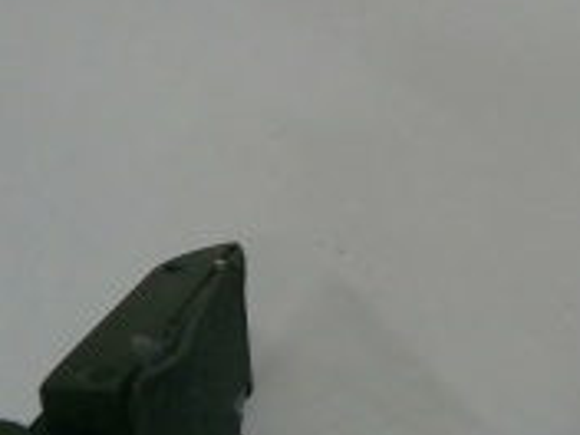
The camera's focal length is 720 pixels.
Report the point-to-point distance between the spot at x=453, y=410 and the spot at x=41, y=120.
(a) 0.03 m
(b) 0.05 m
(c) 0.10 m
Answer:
c
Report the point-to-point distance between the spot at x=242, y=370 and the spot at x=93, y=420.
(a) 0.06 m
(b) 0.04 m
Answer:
b
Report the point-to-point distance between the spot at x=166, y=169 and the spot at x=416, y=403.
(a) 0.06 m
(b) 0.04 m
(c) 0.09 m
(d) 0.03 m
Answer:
a
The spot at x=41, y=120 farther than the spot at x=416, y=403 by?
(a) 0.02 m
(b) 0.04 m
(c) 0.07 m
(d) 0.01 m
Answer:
b
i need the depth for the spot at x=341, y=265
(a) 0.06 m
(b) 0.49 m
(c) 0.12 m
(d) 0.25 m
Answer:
c
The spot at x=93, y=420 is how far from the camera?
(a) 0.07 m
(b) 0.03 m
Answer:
a
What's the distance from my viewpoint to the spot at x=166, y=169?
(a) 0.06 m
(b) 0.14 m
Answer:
b
